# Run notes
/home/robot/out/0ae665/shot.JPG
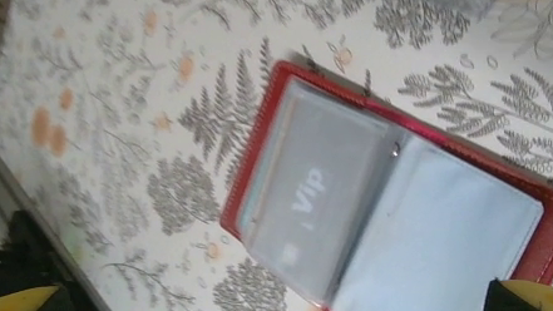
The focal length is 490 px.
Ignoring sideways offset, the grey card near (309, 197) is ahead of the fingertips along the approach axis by 0.133 m.
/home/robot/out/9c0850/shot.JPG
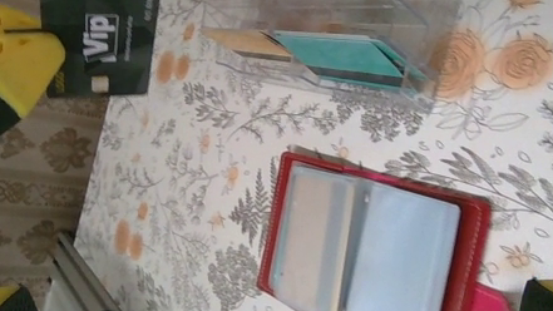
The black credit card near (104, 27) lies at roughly 0.248 m from the camera.
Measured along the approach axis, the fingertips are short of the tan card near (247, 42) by 0.294 m.
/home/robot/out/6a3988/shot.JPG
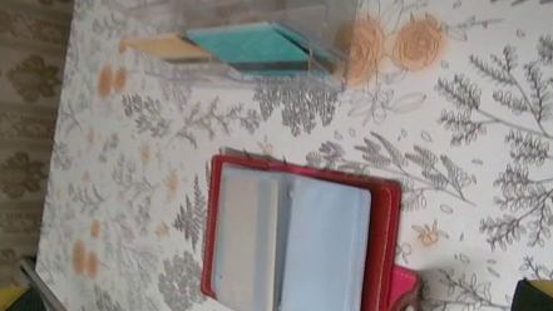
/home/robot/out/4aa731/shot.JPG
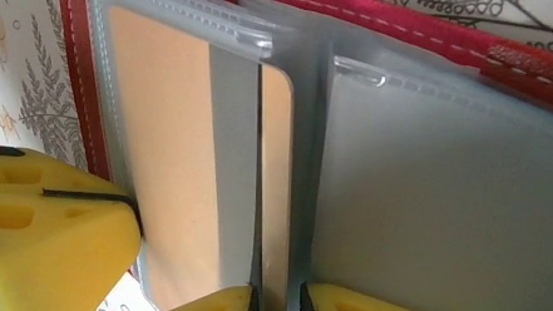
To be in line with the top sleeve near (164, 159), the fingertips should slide 0.025 m to the left.
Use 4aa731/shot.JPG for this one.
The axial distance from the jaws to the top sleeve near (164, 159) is 0.023 m.
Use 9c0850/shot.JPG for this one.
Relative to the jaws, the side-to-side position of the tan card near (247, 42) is 0.019 m to the left.
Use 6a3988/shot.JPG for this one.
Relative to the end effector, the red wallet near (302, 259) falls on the right.
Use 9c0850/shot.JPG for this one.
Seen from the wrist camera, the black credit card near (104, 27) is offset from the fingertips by 0.086 m to the left.
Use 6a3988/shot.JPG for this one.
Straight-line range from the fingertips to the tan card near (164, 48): 0.304 m.
